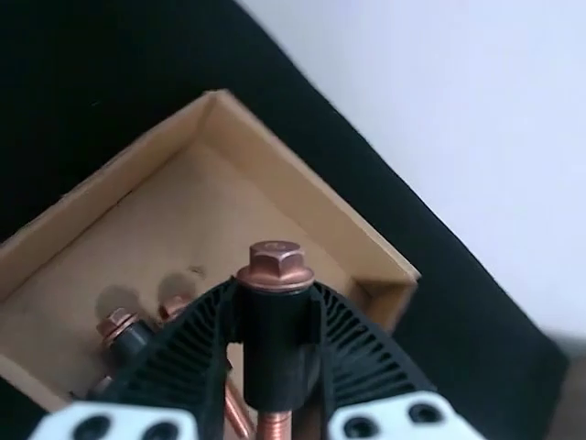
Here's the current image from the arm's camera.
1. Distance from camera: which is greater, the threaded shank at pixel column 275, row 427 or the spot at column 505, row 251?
the spot at column 505, row 251
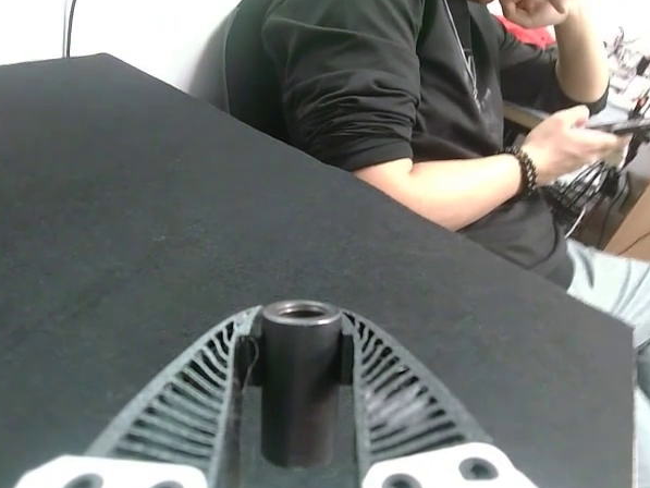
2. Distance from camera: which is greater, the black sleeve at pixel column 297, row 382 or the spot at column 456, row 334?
the spot at column 456, row 334
